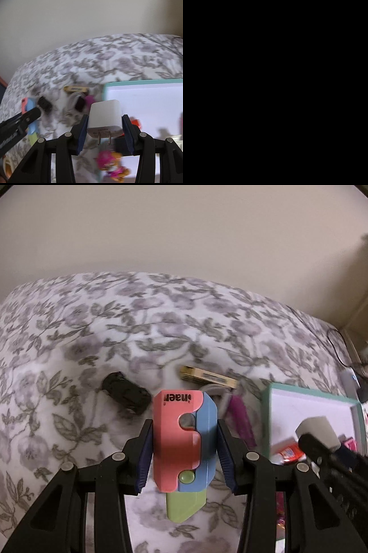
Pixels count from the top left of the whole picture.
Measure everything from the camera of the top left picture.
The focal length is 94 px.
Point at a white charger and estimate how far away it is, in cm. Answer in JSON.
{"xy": [105, 117], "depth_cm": 10.5}
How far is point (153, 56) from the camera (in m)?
0.273
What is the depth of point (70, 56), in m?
0.372
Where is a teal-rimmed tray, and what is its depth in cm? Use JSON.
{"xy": [153, 81], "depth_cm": 20.1}
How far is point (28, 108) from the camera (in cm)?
12.5
